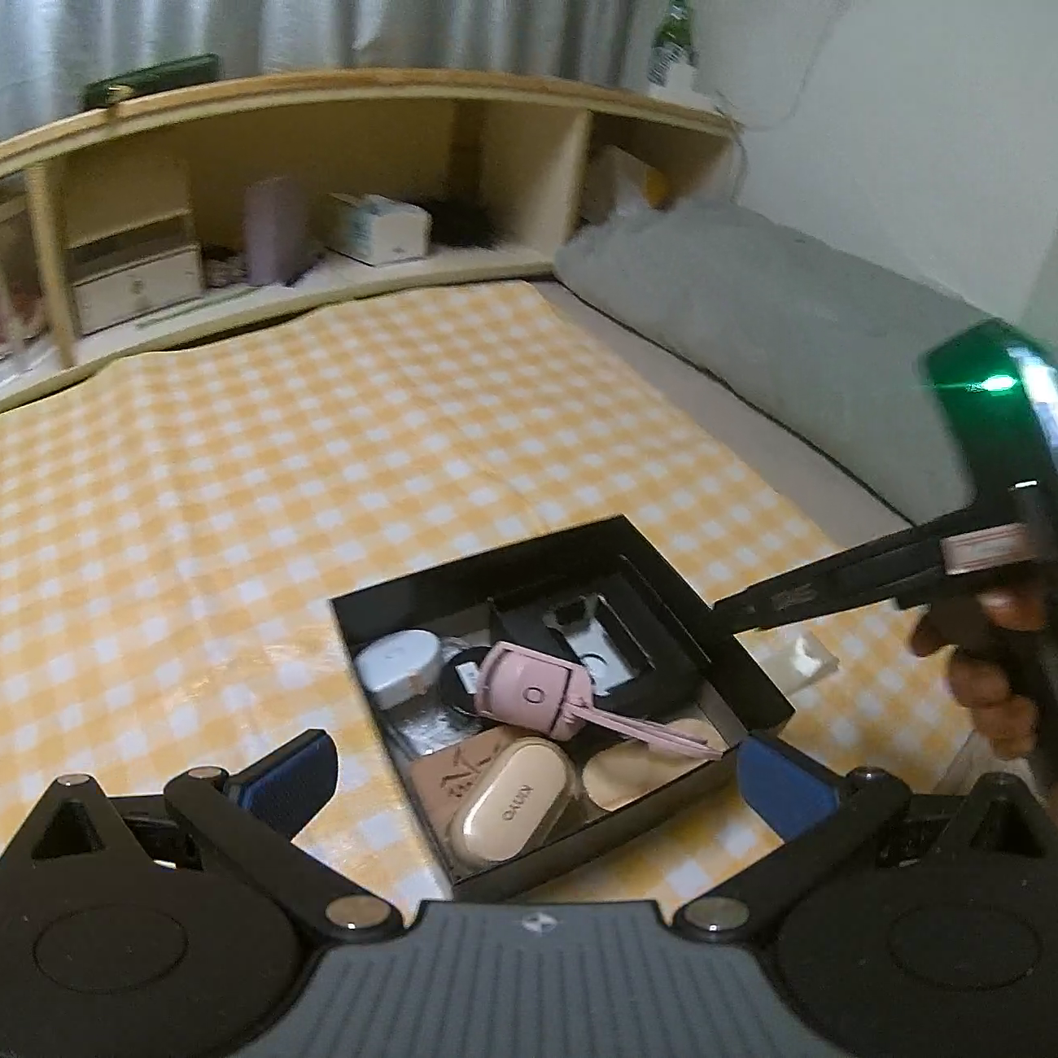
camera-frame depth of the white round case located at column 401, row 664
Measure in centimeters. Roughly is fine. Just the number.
33
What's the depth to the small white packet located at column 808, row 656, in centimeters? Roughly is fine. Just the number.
40
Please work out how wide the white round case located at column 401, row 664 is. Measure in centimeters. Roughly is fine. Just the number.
5
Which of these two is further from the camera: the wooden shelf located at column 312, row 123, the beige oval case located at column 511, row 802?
wooden shelf
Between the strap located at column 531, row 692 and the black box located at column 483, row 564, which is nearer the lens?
strap
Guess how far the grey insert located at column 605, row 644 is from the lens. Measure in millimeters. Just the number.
378
